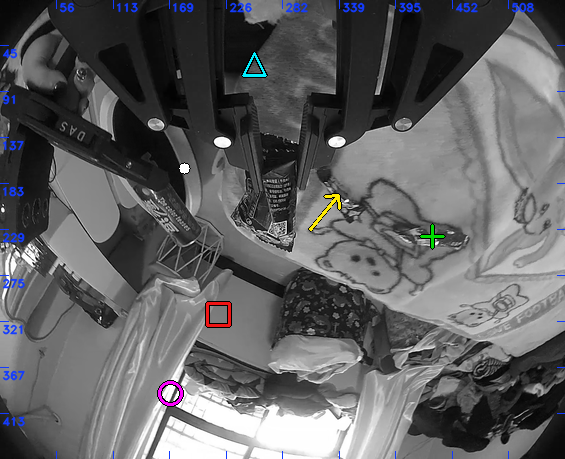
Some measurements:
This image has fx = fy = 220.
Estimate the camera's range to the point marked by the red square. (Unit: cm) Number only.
133.0
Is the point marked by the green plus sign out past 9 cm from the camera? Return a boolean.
true
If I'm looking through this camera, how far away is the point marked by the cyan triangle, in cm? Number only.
17.4
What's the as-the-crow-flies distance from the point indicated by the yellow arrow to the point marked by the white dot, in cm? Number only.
18.5
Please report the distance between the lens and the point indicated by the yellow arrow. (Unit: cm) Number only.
24.1
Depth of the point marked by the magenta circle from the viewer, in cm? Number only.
117.1
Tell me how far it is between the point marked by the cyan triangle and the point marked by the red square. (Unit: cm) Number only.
140.8
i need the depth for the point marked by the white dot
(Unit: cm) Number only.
23.6
